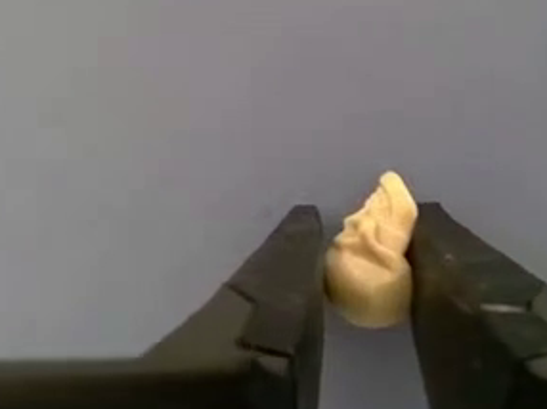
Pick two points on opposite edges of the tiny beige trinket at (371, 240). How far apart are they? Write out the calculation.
Physical span ≈ 2.2 cm
Opposite edges: (365, 327), (375, 186)
Span in pixels = √((375 − 365)² + (327 − 186)²) = 141 px
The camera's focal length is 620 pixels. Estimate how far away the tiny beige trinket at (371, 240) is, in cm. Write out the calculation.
Distance from the camera = focal length × physical span ÷ span in pixels = 620 × 2.2 ÷ 141 = 9.7 cm
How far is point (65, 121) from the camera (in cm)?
10.9
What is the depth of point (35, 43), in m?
0.112
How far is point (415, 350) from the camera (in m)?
0.100
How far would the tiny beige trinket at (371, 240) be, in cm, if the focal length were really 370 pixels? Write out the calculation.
Distance from the camera = focal length × physical span ÷ span in pixels = 370 × 2.2 ÷ 141 = 5.8 cm
